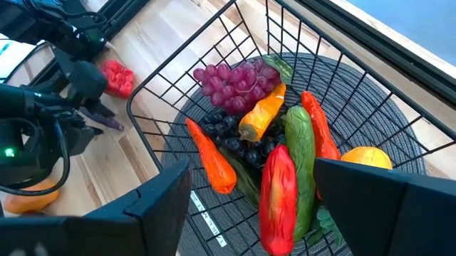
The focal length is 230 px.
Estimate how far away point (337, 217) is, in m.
0.088
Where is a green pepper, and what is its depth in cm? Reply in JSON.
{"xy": [300, 139], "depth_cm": 27.3}
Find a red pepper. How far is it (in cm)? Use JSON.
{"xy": [279, 187], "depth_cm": 25.8}
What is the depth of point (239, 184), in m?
0.311
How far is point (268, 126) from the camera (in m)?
0.324
